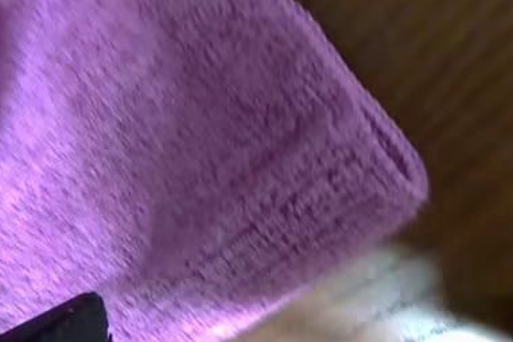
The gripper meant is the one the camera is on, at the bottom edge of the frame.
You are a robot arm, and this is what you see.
The cloth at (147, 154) lies roughly 2.6 inches from the fingertips.
